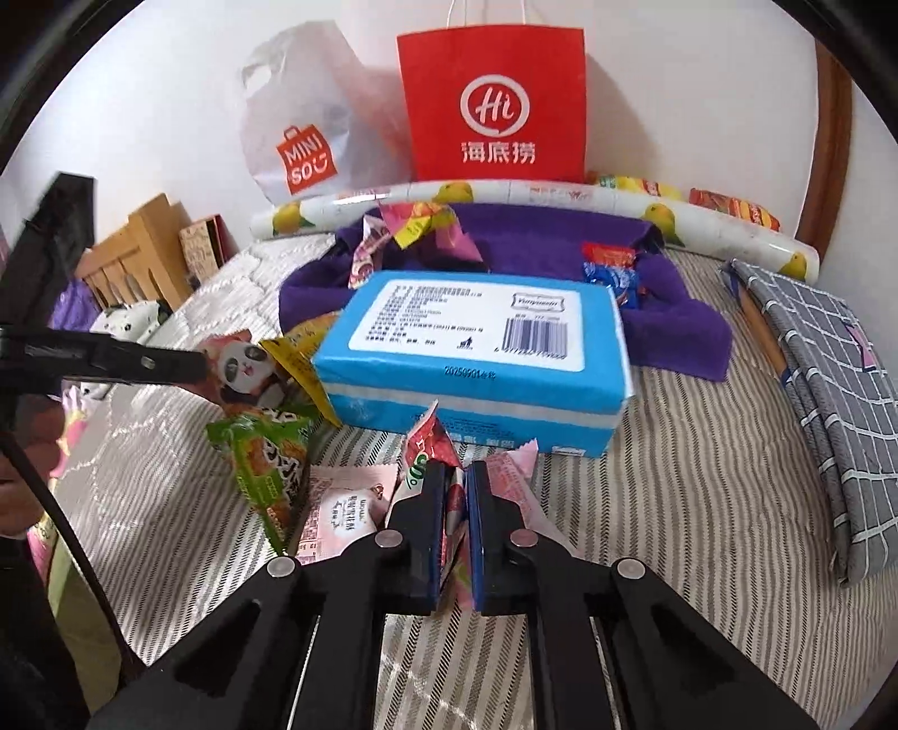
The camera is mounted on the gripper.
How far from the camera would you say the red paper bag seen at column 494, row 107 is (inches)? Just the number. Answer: 12.5
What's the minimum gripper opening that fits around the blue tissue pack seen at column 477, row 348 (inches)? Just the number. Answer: 3.8
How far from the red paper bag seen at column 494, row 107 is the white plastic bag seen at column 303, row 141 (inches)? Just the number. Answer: 10.3
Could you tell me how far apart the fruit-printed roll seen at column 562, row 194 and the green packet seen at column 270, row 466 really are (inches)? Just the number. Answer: 15.2
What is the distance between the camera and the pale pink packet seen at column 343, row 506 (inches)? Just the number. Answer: 5.8
